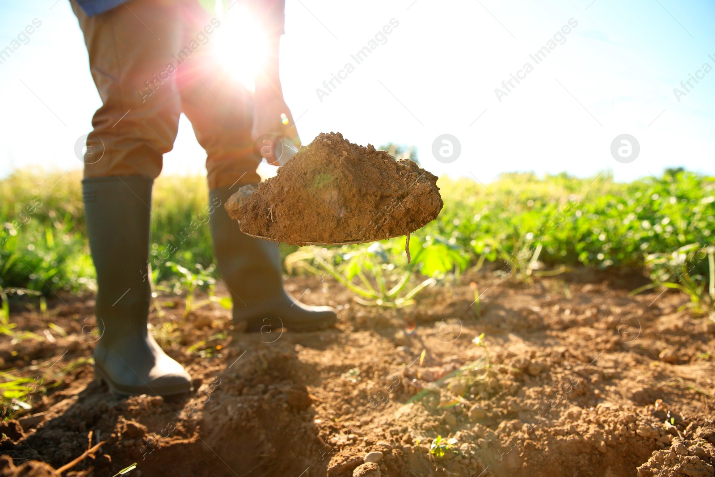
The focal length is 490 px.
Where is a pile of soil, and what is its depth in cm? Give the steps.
Position in the image: (339, 196)
Endpoints: (225, 205), (438, 188)
Size in the image = √((438 - 225)² + (205 - 188)²) = 214 px
Real size ≈ 27.0 cm
Depth = focal length · real size / size in the image = 490 · 27.0 / 214 = 61.8 cm
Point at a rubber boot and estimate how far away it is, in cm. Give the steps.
Position in the image: (125, 289)
Endpoints: (110, 178), (140, 393)
Size in the image = √((140 - 110)² + (393 - 178)²) = 217 px
Real size ≈ 34.6 cm
Depth = focal length · real size / size in the image = 490 · 34.6 / 217 = 78.1 cm
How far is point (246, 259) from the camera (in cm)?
96.9
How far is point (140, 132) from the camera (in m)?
0.773
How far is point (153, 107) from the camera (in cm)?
77.2
